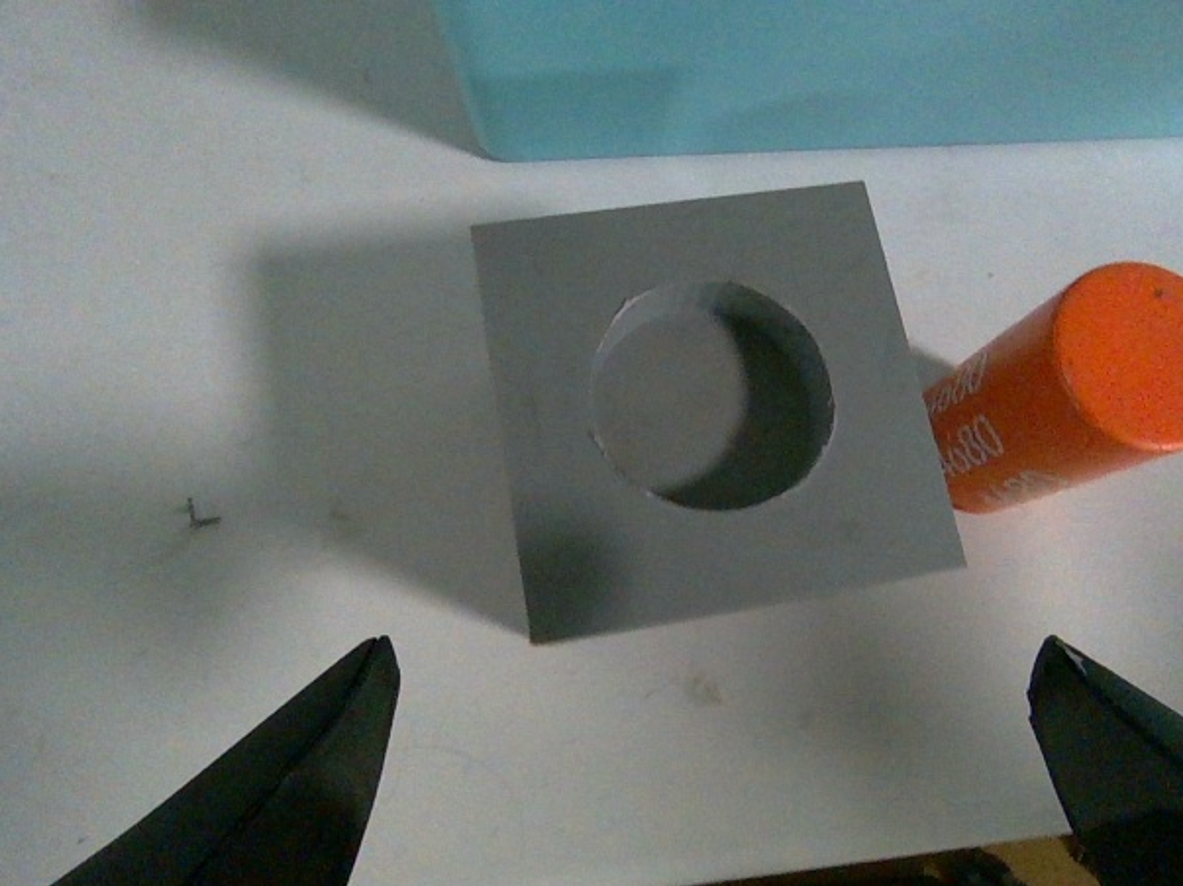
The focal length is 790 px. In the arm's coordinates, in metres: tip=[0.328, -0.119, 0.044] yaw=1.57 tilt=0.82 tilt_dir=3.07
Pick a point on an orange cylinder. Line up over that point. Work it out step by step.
Orange cylinder: pixel (1113, 377)
Where the gripper would land: (616, 683)
Error right in the image ≈ 0.095 m
Error up in the image ≈ 0.060 m
Image right, in the arm's axes = (cos(yaw), sin(yaw)) = (cos(1.57), sin(1.57)) = (0.001, 1.000)
Image up, in the arm's axes = (-sin(yaw), cos(yaw)) = (-1.000, 0.001)
Move = error right · image right + error up · image up = 0.095 · (0.001, 1.000) + 0.060 · (-1.000, 0.001) = (-0.060, 0.095) m
Target = tip + move = (0.328, -0.119) + (-0.060, 0.095) = (0.268, -0.024) m
Length of the move = √((-0.060)² + 0.095²) = 0.112 m
Lined up already (within 0.02 m)? 0.112 ≥ 0.02, so no
